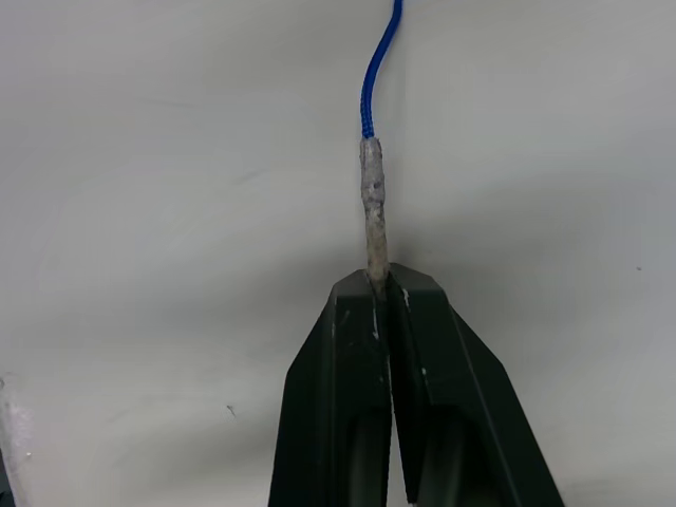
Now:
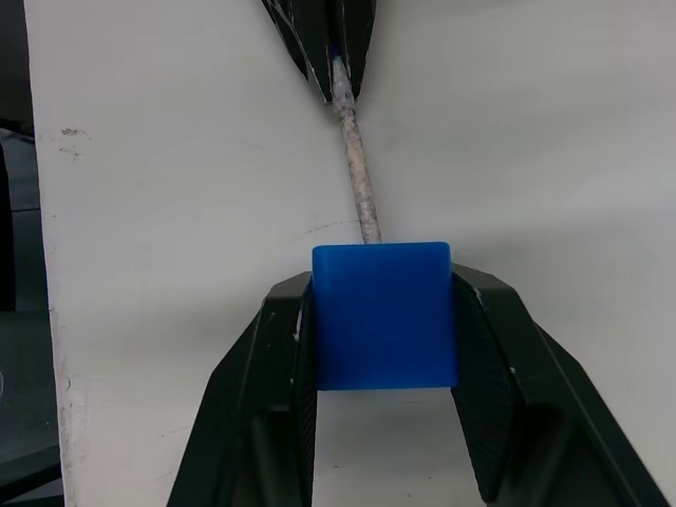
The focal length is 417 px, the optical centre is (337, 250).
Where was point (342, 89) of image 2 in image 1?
moved
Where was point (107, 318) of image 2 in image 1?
[33, 309]
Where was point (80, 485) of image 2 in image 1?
[30, 486]
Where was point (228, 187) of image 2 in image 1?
[143, 153]
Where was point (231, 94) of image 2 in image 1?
[132, 56]
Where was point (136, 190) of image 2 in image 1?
[46, 171]
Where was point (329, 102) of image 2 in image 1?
moved
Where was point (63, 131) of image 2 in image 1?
out of view
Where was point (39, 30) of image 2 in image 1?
out of view
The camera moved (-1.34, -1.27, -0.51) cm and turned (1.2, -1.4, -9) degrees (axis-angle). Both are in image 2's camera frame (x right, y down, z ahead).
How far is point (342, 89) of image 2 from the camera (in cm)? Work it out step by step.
In image 1: it moved, so can't triangulate
Depth ~ 10.9 cm
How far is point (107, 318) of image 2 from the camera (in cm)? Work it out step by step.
In image 1: (33, 309)
Lens distortion: small
Corrected for the turn = (33, 309) rotated by (-1.2, 1.4, 9) degrees = (42, 270)
Disparity in x = 42 - 107 = -65 px
Pixels from centre = 42 - 337 = -295 px
Depth = (focal length * move right - pixels from centre * move ahead) / disparity = (417 * (-1.34) - (-295) * (-0.51)) / (-65) = (-558.78 - 150.45) / (-65) = -709.23 / (-65) = 10.9 cm
